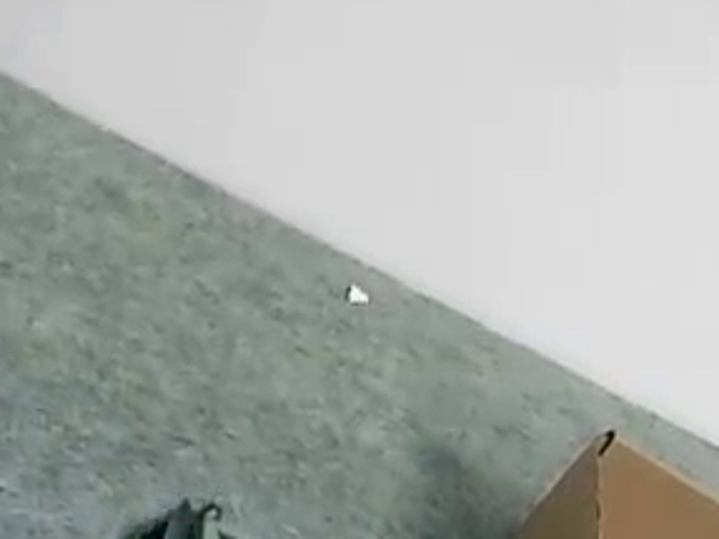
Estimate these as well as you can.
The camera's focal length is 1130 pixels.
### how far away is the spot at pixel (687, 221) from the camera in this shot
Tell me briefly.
Maybe 18.8 inches.

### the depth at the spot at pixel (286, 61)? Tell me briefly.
Its depth is about 17.8 inches.

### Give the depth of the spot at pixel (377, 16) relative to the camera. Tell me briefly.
It's 17.4 inches away.

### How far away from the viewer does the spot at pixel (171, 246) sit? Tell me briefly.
Approximately 16.4 inches.

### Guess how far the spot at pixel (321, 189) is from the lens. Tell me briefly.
Roughly 18.8 inches from the viewpoint.

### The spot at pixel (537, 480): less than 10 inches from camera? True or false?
false

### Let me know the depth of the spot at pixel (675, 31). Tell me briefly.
About 17.4 inches from the camera.

